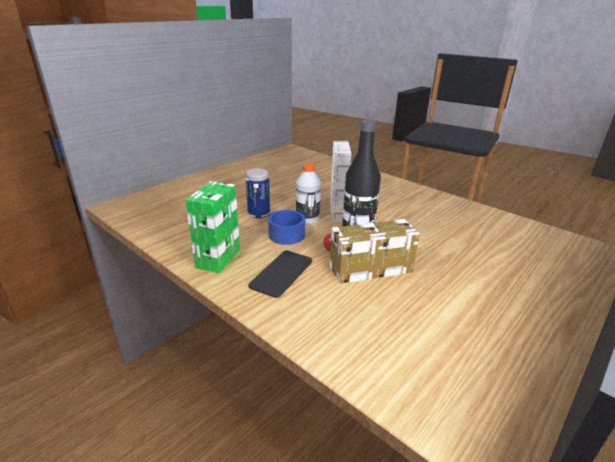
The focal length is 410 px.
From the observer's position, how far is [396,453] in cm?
116.9

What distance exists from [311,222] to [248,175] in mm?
202

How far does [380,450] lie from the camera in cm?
117.6

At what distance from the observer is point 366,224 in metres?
0.879

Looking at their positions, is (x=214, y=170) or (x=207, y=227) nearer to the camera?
(x=207, y=227)

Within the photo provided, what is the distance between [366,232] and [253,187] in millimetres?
349

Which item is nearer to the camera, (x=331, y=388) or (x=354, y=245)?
(x=331, y=388)

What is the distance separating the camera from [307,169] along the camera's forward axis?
1.024m

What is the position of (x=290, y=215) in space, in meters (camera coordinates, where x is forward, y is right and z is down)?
(1.040, -0.044, -0.040)

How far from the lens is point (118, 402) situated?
1.298 meters

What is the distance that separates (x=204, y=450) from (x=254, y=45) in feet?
4.143

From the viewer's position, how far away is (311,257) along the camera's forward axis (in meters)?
0.942

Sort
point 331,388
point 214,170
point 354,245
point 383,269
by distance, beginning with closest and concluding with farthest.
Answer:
1. point 331,388
2. point 354,245
3. point 383,269
4. point 214,170

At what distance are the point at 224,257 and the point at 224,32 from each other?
0.770 m

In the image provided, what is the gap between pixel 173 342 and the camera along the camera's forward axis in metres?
1.524

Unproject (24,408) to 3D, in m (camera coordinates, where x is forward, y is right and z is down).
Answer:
(1.272, -0.878, 0.549)

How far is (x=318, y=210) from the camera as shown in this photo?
108.0 cm

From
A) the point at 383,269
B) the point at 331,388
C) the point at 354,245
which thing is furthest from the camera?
the point at 383,269

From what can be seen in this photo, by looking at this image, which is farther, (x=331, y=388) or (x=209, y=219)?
(x=209, y=219)

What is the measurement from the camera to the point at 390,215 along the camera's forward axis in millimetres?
1128

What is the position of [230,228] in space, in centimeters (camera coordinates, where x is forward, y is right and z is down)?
(89.3, -16.8, -0.6)

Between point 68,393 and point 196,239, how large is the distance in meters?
0.877

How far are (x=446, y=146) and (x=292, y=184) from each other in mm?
1180
